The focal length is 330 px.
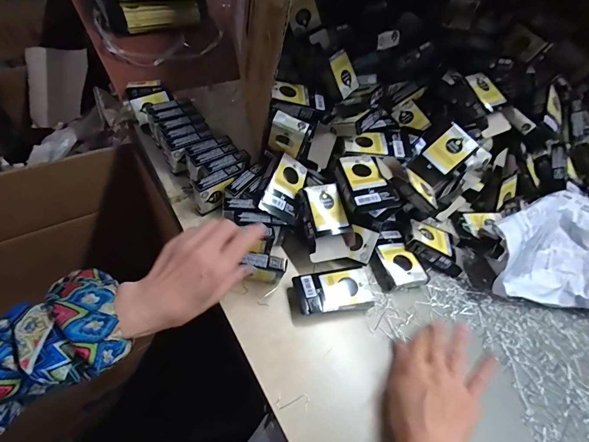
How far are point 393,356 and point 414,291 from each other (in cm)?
10.5

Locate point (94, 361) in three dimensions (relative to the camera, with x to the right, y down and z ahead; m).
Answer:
(-0.166, 0.117, 0.265)

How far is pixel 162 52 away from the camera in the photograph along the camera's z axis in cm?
71.1

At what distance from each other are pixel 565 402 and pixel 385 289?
238 millimetres

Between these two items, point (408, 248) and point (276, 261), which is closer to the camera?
point (276, 261)

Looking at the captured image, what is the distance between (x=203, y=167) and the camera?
47.3cm

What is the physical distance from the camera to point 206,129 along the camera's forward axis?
0.51 metres

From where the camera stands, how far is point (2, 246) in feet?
2.01

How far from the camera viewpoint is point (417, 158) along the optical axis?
20.02 inches

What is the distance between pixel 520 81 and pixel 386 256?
422mm

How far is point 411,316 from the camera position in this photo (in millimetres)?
454

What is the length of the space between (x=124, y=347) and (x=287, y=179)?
285 mm

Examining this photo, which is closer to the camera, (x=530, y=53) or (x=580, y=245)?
(x=580, y=245)

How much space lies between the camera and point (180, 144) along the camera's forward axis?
1.601 feet

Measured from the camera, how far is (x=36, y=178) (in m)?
0.55

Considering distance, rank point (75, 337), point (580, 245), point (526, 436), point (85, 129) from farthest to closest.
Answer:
point (85, 129) > point (580, 245) > point (526, 436) > point (75, 337)

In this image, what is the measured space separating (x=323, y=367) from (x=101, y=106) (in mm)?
856

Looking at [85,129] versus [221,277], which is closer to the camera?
[221,277]

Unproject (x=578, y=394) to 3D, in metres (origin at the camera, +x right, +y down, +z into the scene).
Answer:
(0.343, 0.211, 0.436)

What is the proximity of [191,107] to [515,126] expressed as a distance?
0.52 m

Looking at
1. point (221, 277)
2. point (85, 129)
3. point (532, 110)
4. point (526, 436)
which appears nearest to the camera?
point (221, 277)

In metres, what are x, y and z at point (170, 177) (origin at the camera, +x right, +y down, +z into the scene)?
(-0.198, -0.069, 0.513)

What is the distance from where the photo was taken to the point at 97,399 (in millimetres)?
585
